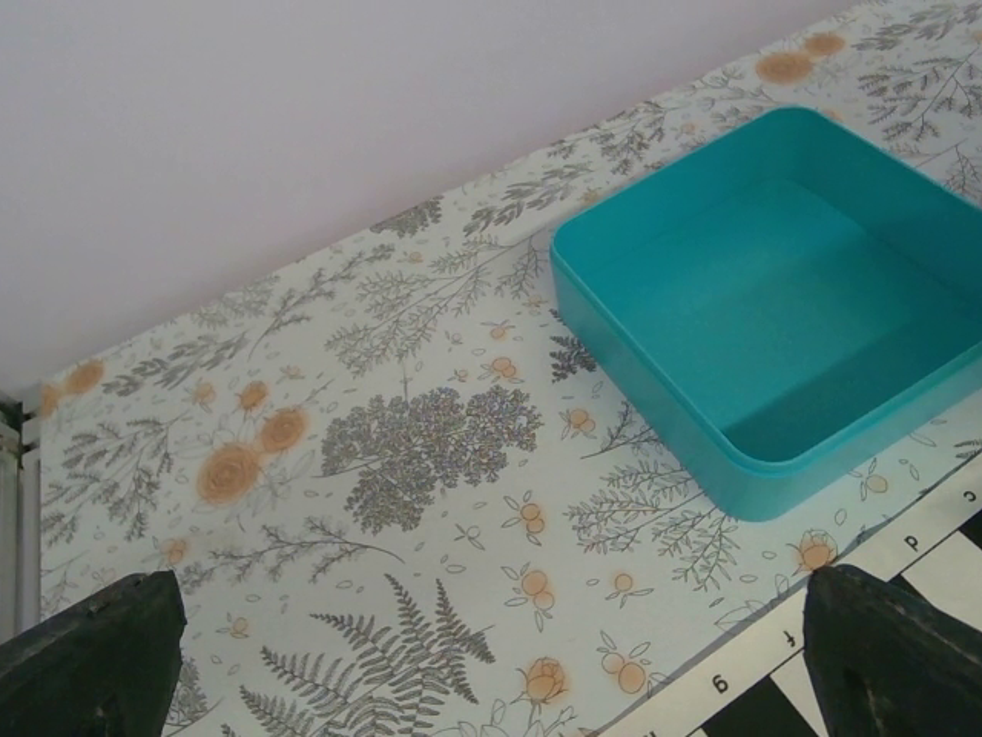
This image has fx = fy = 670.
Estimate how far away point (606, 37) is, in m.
0.48
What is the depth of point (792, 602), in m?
0.30
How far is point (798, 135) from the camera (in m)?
0.41
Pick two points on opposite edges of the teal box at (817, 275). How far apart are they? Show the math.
Actual span ≈ 19.4 cm
Opposite edges: (628, 396), (950, 192)
Apparent span = √((950 - 628)² + (396 - 192)²) = 381 px
